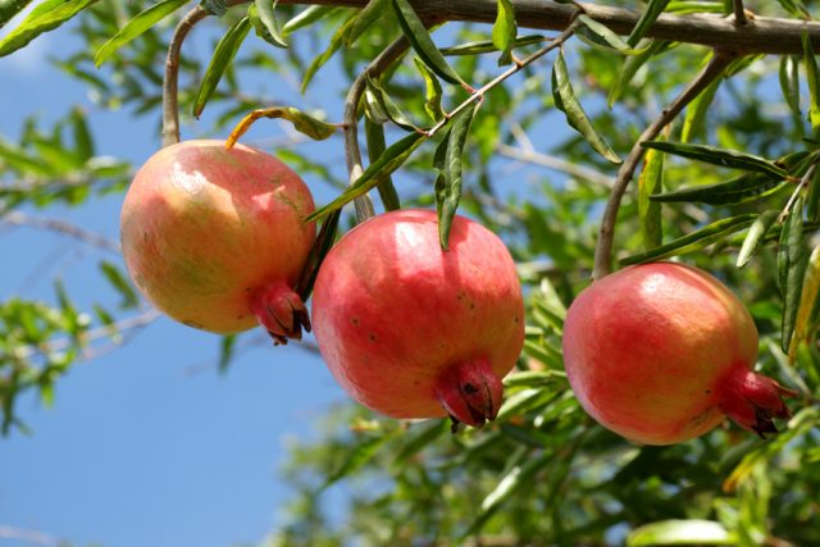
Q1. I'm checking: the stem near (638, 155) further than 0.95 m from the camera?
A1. Nope.

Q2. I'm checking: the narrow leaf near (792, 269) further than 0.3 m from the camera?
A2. Yep.

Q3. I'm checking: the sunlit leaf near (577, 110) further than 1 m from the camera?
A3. Nope.

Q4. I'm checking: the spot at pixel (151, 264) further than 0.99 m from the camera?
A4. Nope.

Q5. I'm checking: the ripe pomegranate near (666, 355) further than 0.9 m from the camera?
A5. Nope.

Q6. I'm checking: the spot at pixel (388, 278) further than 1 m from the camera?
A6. Nope.

